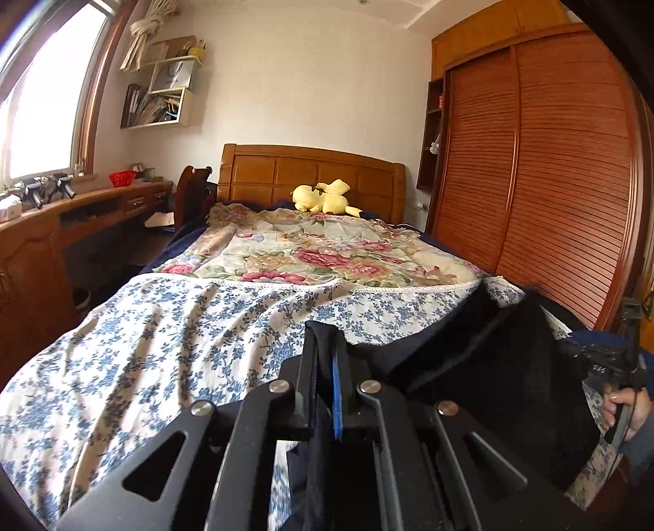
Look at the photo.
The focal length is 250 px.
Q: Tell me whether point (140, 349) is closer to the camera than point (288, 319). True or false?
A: true
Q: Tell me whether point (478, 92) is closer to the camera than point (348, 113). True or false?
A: true
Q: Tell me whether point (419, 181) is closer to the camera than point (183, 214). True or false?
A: false
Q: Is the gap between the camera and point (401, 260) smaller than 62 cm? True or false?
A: false
